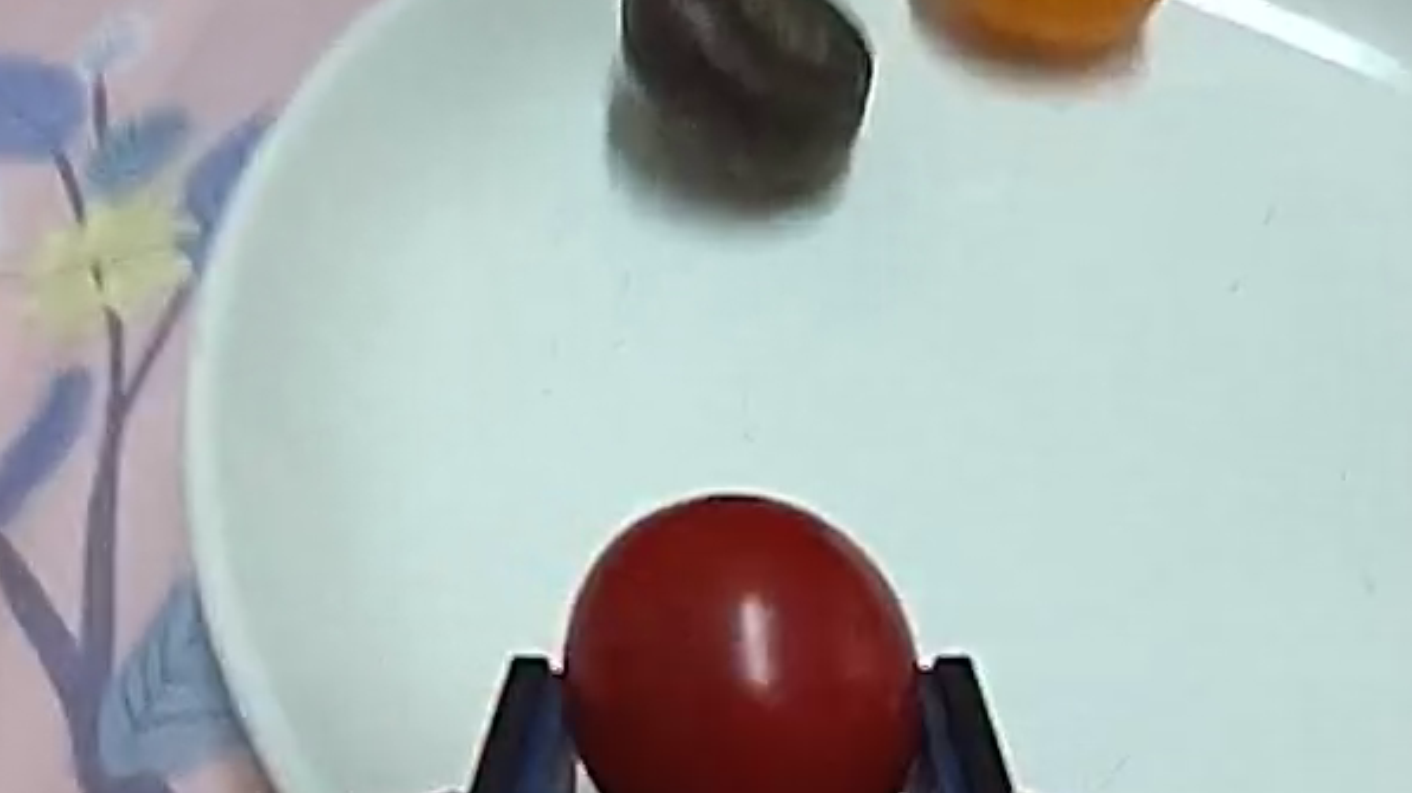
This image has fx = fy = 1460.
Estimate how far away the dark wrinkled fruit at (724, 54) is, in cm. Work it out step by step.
Actual span ~ 4.1 cm
Endpoints: (624, 1), (858, 126)
Span in pixels = sqrt((858 - 624)**2 + (126 - 1)**2) = 265 px
Depth = focal length * actual span / span in pixels = 1460 * 4.1 / 265 = 22.6 cm
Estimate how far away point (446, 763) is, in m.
0.151
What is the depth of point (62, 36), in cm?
26.9
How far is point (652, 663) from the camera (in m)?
0.110
